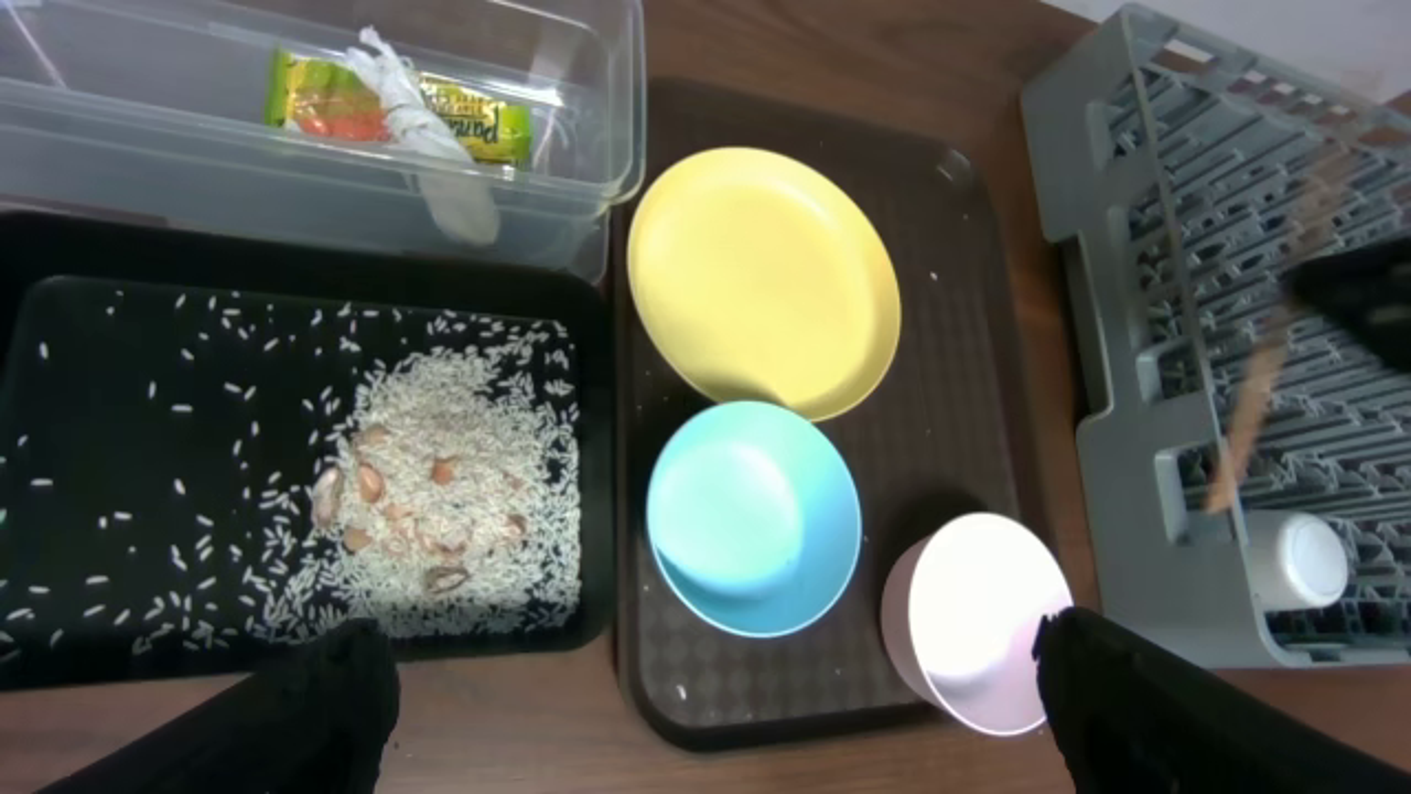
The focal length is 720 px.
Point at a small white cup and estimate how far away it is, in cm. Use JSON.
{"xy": [1295, 561], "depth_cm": 42.8}
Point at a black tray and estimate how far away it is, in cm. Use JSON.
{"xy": [111, 444], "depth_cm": 30.8}
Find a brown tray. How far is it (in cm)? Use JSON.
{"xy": [728, 691], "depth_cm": 37.8}
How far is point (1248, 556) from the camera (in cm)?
41.7
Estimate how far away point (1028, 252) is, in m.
0.569
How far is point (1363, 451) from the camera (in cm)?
56.8
